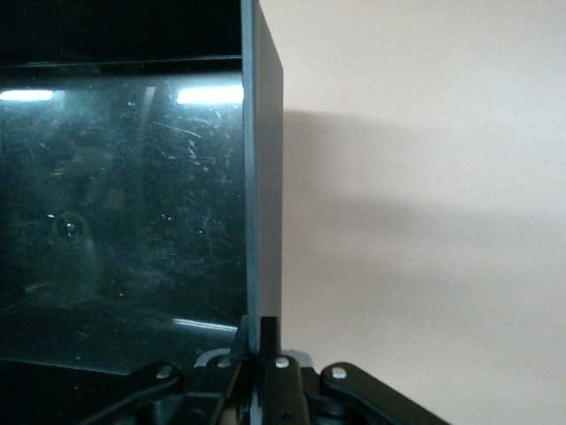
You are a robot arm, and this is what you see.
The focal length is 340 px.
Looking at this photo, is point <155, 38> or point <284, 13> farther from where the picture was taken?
point <284, 13>
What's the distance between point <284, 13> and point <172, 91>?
6.0 inches
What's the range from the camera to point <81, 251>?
9.9 inches
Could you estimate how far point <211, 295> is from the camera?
9.4 inches
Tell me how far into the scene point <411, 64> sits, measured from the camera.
12.3 inches
